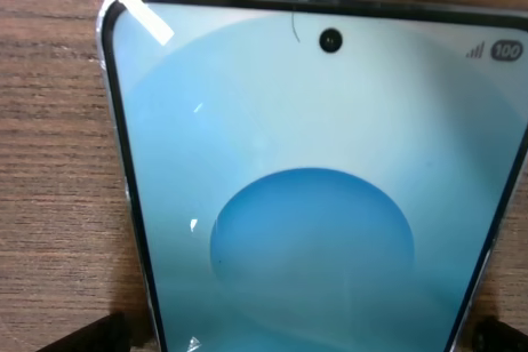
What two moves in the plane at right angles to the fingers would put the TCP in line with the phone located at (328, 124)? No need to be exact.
About 4 millimetres to the right and 57 millimetres up.

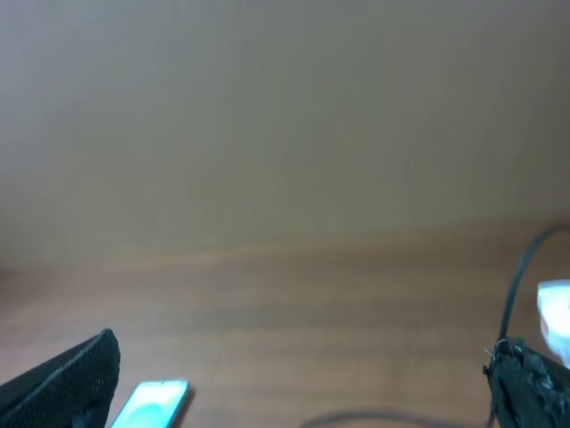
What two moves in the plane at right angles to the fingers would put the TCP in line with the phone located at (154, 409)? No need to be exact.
About 159 millimetres to the left and 283 millimetres down.

